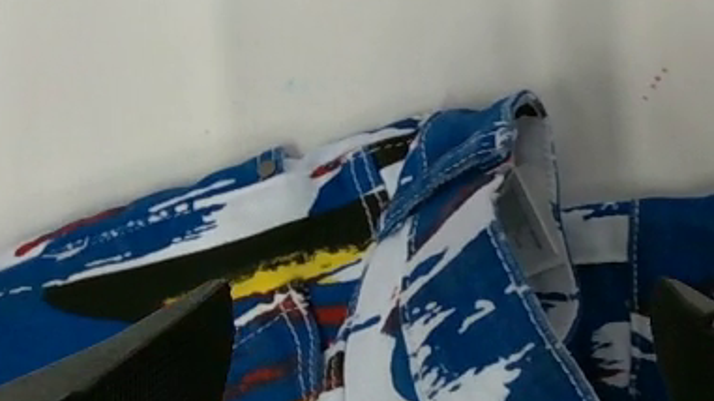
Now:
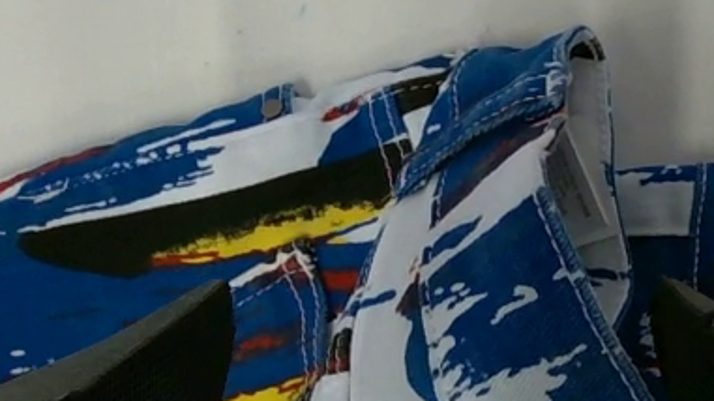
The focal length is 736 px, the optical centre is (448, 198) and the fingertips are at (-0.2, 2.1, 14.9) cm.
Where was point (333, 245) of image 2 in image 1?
[324, 284]
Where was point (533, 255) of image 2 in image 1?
[489, 275]
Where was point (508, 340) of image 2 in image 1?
[473, 344]
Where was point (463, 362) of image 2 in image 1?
[438, 365]
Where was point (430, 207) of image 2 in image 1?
[405, 244]
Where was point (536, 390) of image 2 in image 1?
[497, 383]
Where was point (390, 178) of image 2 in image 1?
[371, 224]
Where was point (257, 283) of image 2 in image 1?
[258, 322]
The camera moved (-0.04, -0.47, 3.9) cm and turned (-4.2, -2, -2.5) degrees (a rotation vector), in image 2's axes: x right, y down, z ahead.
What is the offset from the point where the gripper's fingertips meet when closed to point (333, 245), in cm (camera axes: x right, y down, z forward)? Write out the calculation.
Same point in image 1: (324, 284)
Lens distortion: small
Without the rotation = (324, 284) rotated by (4.2, 2, 2.5) degrees = (348, 225)
Shift in y = 225 − 245 = -20 px
Pixels from centre = 225 − 198 = 27 px
Depth = (focal length × move down − pixels from centre × move ahead) ÷ shift = (736 × (-0.47) − 27 × 3.9) ÷ (-20) = (-345.92 − 105.3) ÷ (-20) = -451.22 ÷ (-20) = 22.6 cm
Right of the camera = (x − centre x) × depth ÷ focal length = (333 − 448) × 22.6 ÷ 736 = -3.5 cm
Down from the camera = (y − centre y) × depth ÷ focal length = (245 − 198) × 22.6 ÷ 736 = 1.4 cm
Offset = (right, down, depth) − fingertips = (-3.5, 1.4, 22.6) − (-0.2, 2.1, 14.9) = (-3.3, -0.7, 7.7) cm
Between the fingers? no
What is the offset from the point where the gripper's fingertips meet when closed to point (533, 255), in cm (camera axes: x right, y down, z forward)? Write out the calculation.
Same point in image 1: (489, 275)
Lens distortion: small
Without the rotation = (489, 275) rotated by (4.2, 2, 2.5) degrees = (512, 223)
Shift in y = 223 − 255 = -32 px
Pixels from centre = 223 − 198 = 25 px
Depth = (focal length × move down − pixels from centre × move ahead) ÷ shift = (736 × (-0.47) − 25 × 3.9) ÷ (-32) = (-345.92 − 97.5) ÷ (-32) = -443.42 ÷ (-32) = 13.9 cm
Right of the camera = (x − centre x) × depth ÷ focal length = (533 − 448) × 13.9 ÷ 736 = 1.6 cm
Down from the camera = (y − centre y) × depth ÷ focal length = (255 − 198) × 13.9 ÷ 736 = 1.1 cm
Offset = (right, down, depth) − fingertips = (1.6, 1.1, 13.9) − (-0.2, 2.1, 14.9) = (1.8, -1.0, -1.0) cm
Between the fingers? maybe
